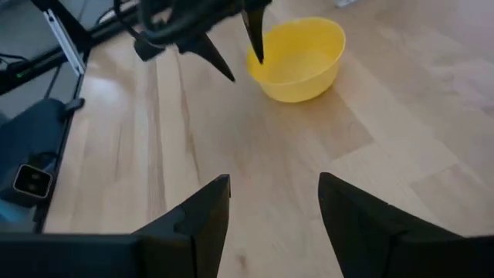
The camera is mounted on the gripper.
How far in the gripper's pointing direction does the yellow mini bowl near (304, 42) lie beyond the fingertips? It's 26.8 cm.
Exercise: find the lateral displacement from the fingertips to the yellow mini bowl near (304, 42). I'd say 6.5 cm right.
